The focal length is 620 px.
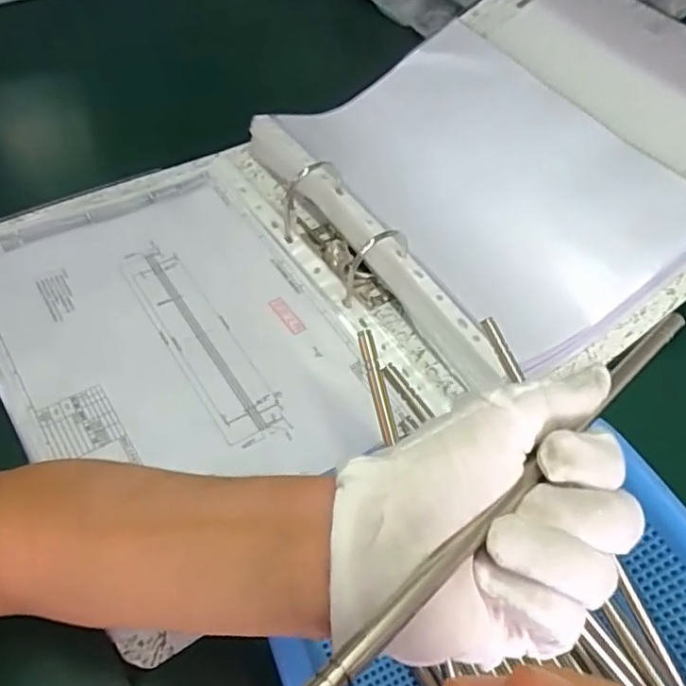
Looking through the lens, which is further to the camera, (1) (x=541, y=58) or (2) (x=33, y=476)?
(1) (x=541, y=58)

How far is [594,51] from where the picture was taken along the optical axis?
55.7cm

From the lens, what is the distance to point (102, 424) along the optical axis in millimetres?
373

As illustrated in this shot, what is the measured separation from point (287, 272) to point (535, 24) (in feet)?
1.16

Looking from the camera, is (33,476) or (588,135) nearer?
(33,476)

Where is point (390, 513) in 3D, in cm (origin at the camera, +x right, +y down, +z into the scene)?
(1.4, 5.0, 18.2)

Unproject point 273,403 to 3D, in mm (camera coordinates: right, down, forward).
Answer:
(-46, 39, 397)

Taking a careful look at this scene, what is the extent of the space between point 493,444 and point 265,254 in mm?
309

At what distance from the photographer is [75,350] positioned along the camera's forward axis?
1.306ft

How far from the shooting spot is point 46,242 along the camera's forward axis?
1.442ft

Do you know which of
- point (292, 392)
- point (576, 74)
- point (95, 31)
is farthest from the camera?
point (95, 31)

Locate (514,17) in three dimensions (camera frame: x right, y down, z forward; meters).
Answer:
(0.160, -0.304, 0.582)

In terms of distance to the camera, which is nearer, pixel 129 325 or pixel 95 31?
pixel 129 325

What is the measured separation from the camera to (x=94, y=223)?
1.509 feet

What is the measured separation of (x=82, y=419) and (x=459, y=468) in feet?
0.89

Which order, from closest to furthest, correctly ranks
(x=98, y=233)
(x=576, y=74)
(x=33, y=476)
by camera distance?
(x=33, y=476) → (x=98, y=233) → (x=576, y=74)

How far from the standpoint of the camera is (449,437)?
0.19 meters

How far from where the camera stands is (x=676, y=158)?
0.49m

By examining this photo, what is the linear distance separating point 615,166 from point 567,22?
18.7 centimetres

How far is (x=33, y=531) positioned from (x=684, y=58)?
586 millimetres

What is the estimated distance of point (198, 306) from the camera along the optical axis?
1.425 ft

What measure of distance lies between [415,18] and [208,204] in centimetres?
37.1

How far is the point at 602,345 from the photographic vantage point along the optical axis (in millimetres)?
453
